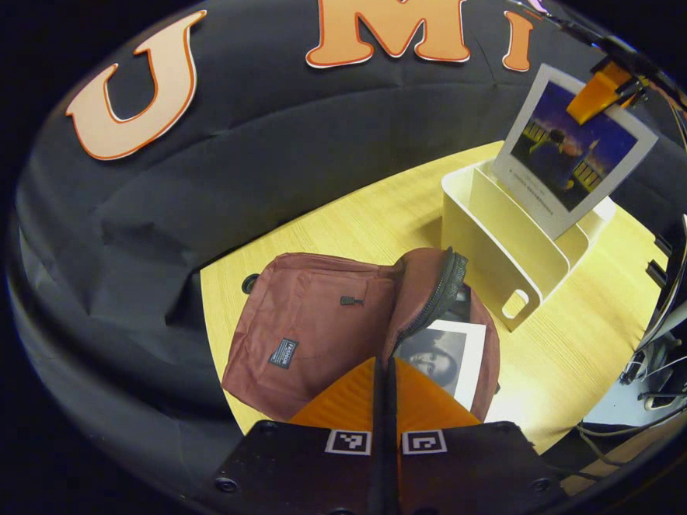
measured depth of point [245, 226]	21.7 inches.
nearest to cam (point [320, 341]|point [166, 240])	Point [320, 341].
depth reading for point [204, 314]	19.8 inches.
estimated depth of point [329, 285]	15.2 inches.
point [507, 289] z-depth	11.7 inches.
